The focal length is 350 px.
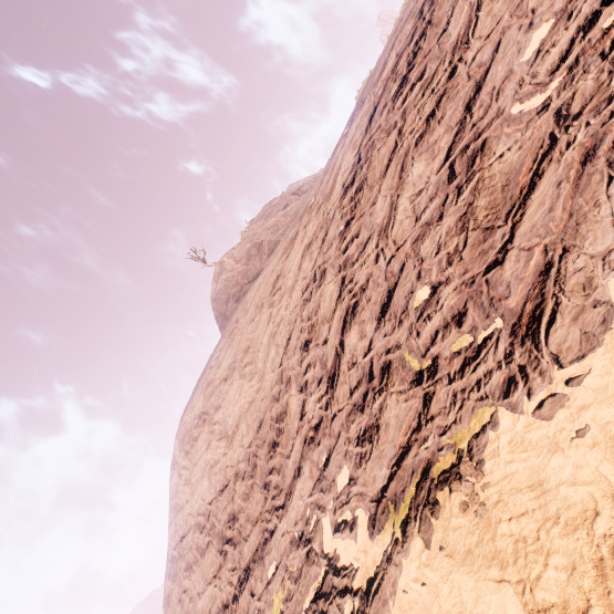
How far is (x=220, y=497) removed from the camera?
1178 centimetres

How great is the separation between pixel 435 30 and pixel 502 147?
415 cm

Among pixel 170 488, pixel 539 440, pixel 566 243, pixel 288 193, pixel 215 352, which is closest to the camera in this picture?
pixel 539 440

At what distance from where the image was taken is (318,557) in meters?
5.29

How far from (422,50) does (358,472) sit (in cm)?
753

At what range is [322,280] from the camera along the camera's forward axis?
8.60 m

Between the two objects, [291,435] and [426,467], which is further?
[291,435]

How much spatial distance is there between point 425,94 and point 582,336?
5439mm

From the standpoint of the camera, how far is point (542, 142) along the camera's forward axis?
3184 millimetres

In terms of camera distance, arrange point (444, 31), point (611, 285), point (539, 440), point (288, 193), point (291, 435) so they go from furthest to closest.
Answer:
point (288, 193) > point (291, 435) > point (444, 31) > point (539, 440) > point (611, 285)

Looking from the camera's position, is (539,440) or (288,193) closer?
(539,440)

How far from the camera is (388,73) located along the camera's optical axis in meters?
8.08

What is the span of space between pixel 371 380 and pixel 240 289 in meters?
22.2

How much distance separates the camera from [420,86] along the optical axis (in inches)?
245

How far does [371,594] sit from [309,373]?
500 cm

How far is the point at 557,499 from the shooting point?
1.87 meters

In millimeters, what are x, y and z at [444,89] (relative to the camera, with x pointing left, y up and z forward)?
(-2141, 3389, 5443)

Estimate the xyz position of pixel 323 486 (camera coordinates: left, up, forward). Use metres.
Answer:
(-0.30, -3.11, 6.11)

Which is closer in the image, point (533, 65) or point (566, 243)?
point (566, 243)

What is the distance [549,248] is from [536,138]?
4.24 feet

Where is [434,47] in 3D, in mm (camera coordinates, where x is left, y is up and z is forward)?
(-2256, 4590, 6191)

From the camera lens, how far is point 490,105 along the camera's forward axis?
4222 millimetres

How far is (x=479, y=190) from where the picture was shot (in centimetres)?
398
